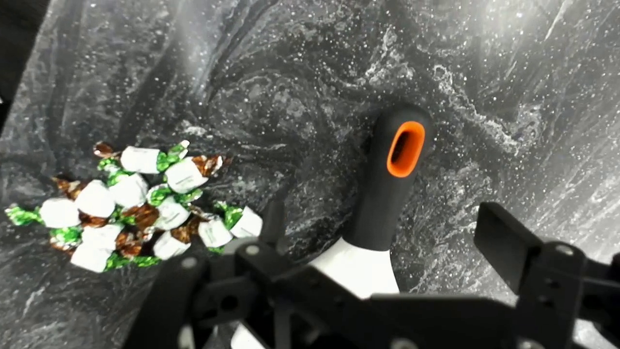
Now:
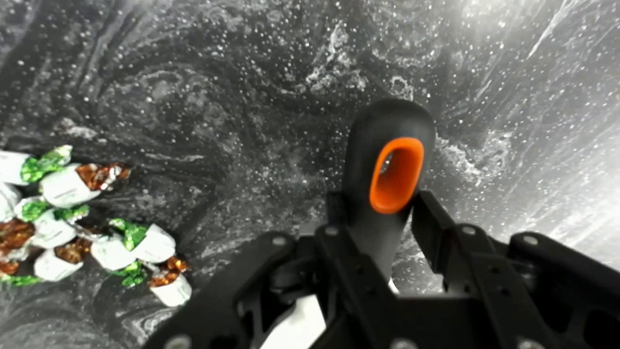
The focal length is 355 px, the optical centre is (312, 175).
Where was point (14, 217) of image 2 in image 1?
[145, 202]
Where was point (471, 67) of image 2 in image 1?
[498, 51]
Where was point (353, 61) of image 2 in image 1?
[402, 56]
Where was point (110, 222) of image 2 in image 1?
[214, 205]
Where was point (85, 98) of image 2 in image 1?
[199, 102]
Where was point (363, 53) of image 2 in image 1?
[409, 48]
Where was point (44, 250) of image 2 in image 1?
[164, 231]
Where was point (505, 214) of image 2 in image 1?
[545, 181]
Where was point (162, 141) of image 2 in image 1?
[254, 133]
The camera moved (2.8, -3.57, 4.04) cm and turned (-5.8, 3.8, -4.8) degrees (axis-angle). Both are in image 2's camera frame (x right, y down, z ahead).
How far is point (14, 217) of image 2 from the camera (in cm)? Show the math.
Same point in image 1: (145, 202)
Lens distortion: small
Corrected for the turn = (145, 202) rotated by (5.8, -3.8, 4.8) degrees = (115, 151)
Disparity in x = 115 - 14 = 101 px
Pixels from centre = 115 - 312 = -197 px
Depth = (focal length × move right - pixels from centre × move ahead) / disparity = (355 × 2.8 - (-197) × 4.04) / 101 = (994 - (-795.88)) / 101 = 1789.88 / 101 = 17.7 cm
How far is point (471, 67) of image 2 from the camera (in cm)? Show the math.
Same point in image 1: (498, 51)
Lens distortion: small
Corrected for the turn = (498, 51) rotated by (5.8, -3.8, 4.8) degrees = (487, 29)
Disparity in y = 29 - 67 = -38 px
Pixels from centre = 29 - 175 = -146 px
Depth = (focal length × move down - pixels from centre × move ahead) / disparity = (355 × (-3.57) - (-146) × 4.04) / (-38) = (-1267.35 - (-589.84)) / (-38) = -677.51 / (-38) = 17.8 cm
